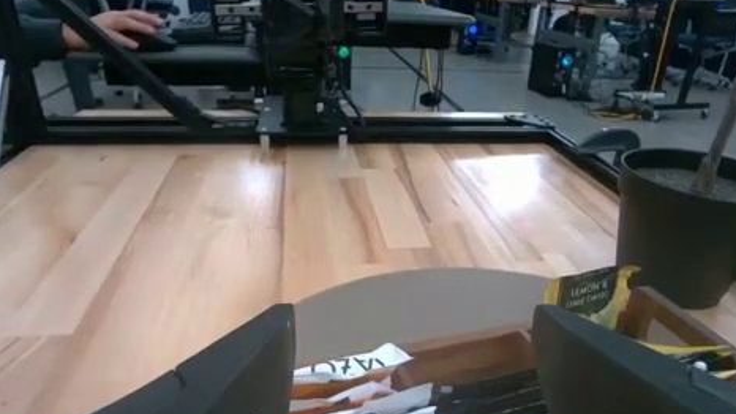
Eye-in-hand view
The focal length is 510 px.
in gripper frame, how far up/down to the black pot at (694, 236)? 7.0 cm down
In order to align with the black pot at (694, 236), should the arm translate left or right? right
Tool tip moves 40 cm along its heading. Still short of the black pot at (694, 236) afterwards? No
